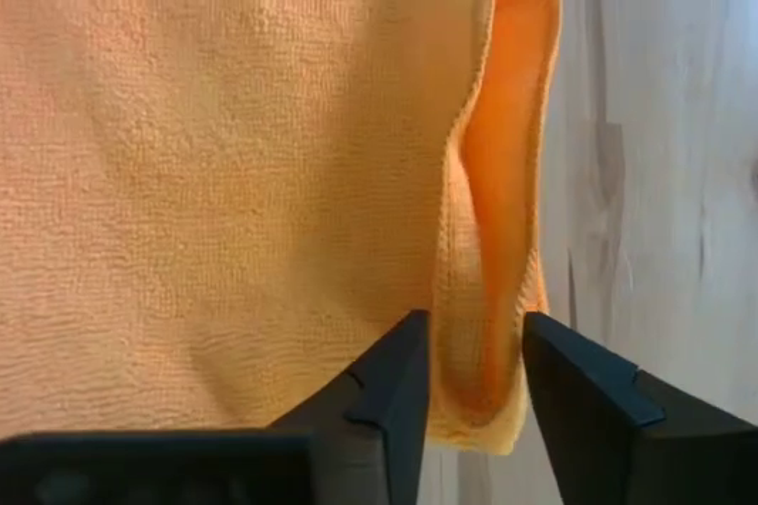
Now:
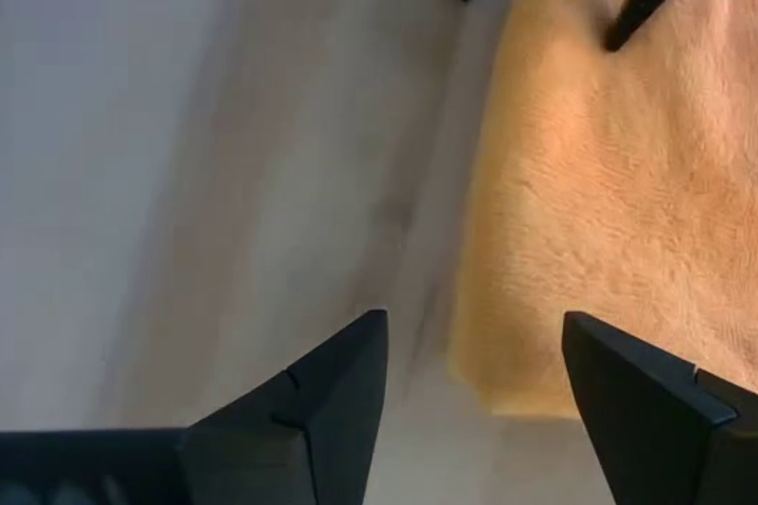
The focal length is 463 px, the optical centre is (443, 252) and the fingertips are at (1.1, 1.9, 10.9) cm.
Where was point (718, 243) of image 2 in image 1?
[180, 244]
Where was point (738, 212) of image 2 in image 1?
[194, 204]
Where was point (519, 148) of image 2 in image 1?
out of view
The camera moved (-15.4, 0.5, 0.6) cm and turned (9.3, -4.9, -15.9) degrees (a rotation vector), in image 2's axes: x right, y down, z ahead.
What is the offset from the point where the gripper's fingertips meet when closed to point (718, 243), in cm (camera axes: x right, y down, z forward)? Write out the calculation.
Same point in image 1: (180, 244)
Lens distortion: small
Corrected for the turn = (180, 244) rotated by (-9.3, 4.9, 15.9) degrees = (232, 254)
Shift in x = 232 − 718 = -486 px
Pixels from centre = 232 − 443 = -211 px
Depth = (focal length × move right − pixels from centre × move ahead) / shift = (463 × (-15.4) − (-211) × 0.6) / (-486) = (-7130.2 − (-126.6)) / (-486) = -7003.6 / (-486) = 14.4 cm
Right of the camera = (x − centre x) × depth / focal length = (718 − 443) × 14.4 / 463 = 8.6 cm
Down from the camera = (y − centre y) × depth / focal length = (243 − 252) × 14.4 / 463 = -0.3 cm
Offset = (right, down, depth) − fingertips = (8.6, -0.3, 14.4) − (1.1, 1.9, 10.9) = (7.5, -2.2, 3.5) cm
Between the fingers? no
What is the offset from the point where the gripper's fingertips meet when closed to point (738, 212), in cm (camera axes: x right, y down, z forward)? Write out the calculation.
Same point in image 1: (194, 204)
Lens distortion: small
Corrected for the turn = (194, 204) rotated by (-9.3, 4.9, 15.9) degrees = (257, 221)
Shift in x = 257 − 738 = -481 px
Pixels from centre = 257 − 443 = -186 px
Depth = (focal length × move right − pixels from centre × move ahead) / shift = (463 × (-15.4) − (-186) × 0.6) / (-481) = (-7130.2 − (-111.6)) / (-481) = -7018.6 / (-481) = 14.6 cm
Right of the camera = (x − centre x) × depth / focal length = (738 − 443) × 14.6 / 463 = 9.3 cm
Down from the camera = (y − centre y) × depth / focal length = (212 − 252) × 14.6 / 463 = -1.3 cm
Offset = (right, down, depth) − fingertips = (9.3, -1.3, 14.6) − (1.1, 1.9, 10.9) = (8.2, -3.2, 3.7) cm
Between the fingers? no
